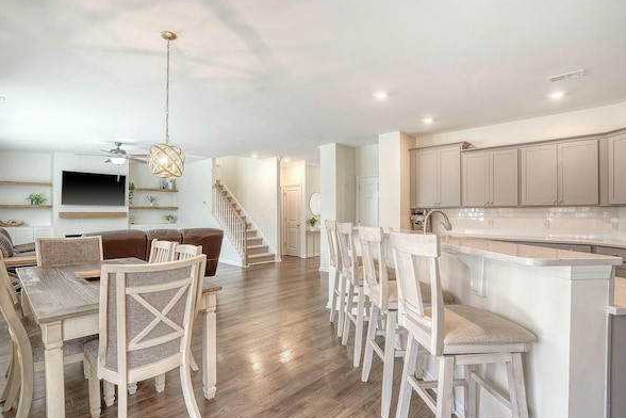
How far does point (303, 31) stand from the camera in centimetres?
247

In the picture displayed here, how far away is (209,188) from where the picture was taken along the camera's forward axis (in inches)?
339

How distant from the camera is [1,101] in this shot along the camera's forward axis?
3.95m

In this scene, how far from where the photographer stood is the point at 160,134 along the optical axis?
228 inches

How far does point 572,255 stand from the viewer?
1.48 metres

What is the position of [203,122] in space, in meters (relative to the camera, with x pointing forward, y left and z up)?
(4.99, 1.72, 1.36)

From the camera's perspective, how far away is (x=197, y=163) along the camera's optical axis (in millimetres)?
9144

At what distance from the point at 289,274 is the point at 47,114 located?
476 centimetres

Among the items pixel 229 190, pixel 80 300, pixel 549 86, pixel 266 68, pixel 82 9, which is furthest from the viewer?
pixel 229 190

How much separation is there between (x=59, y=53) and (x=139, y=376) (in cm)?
286

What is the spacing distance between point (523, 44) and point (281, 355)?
10.9 feet

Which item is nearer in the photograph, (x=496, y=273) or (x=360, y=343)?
(x=496, y=273)

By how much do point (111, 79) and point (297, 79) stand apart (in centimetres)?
196

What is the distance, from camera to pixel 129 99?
13.0 feet

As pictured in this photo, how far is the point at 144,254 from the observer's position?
189 inches

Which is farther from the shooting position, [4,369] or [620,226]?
[620,226]

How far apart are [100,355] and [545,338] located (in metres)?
2.17

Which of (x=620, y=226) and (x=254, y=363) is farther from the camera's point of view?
(x=620, y=226)

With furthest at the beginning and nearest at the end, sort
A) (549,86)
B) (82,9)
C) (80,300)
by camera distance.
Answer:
(549,86)
(82,9)
(80,300)

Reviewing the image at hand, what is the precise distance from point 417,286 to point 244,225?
6.74m

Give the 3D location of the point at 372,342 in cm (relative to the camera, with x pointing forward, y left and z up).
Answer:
(237, -44, -99)

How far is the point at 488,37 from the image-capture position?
2.61 metres

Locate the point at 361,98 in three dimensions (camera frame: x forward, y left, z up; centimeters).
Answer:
(398, -59, 136)
